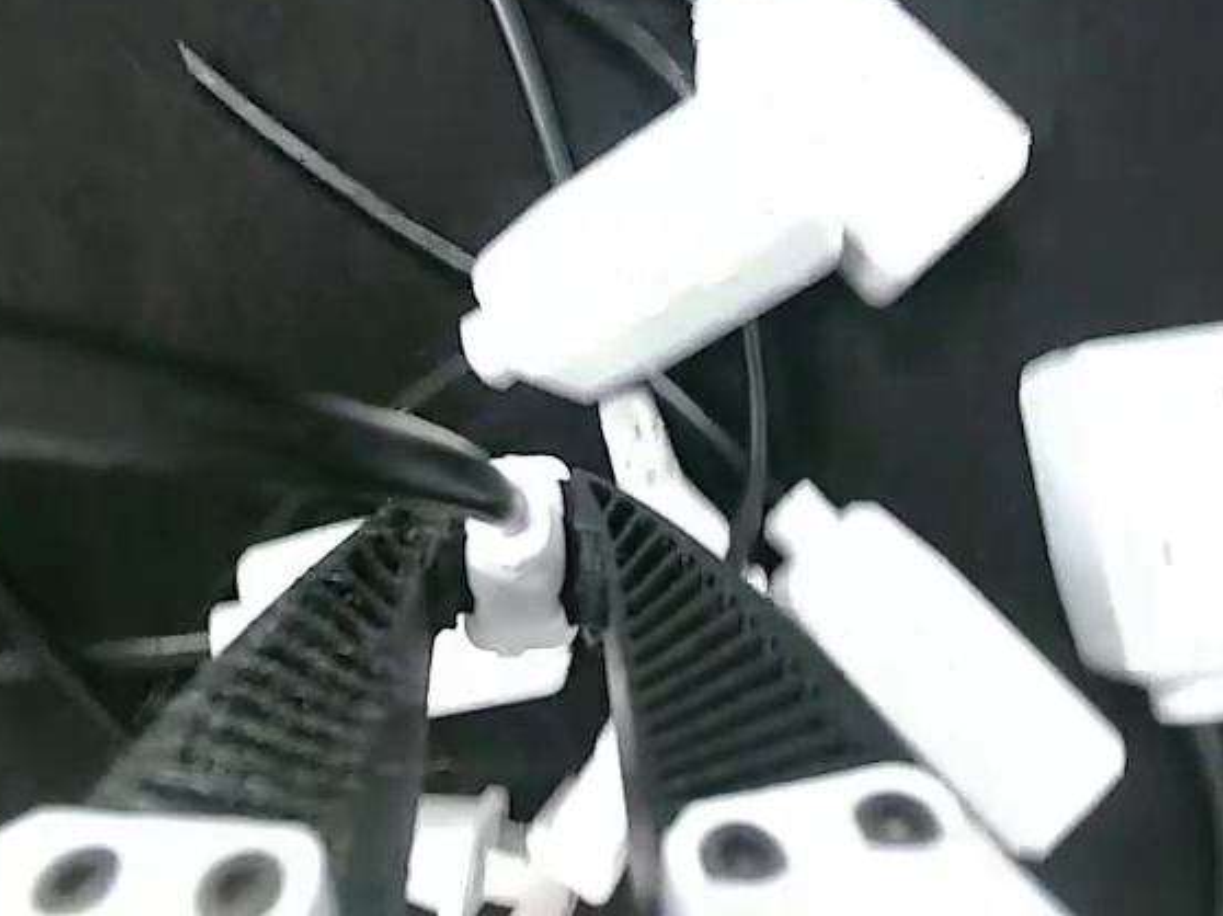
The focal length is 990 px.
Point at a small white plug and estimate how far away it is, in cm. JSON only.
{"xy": [518, 577], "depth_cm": 11.9}
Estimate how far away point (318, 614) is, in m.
0.103
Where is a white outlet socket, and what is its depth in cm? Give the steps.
Position in the image: (1164, 489)
Endpoints: (1132, 337), (1209, 721)
Span in pixels = sqrt((1209 - 1132)**2 + (721 - 337)**2) = 392 px
True span ~ 5.8 cm
Depth = focal length * true span / span in pixels = 990 * 5.8 / 392 = 14.6 cm
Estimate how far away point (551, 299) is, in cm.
13.8
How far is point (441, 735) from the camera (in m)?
0.168
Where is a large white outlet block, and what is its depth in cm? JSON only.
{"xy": [739, 229], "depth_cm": 13.3}
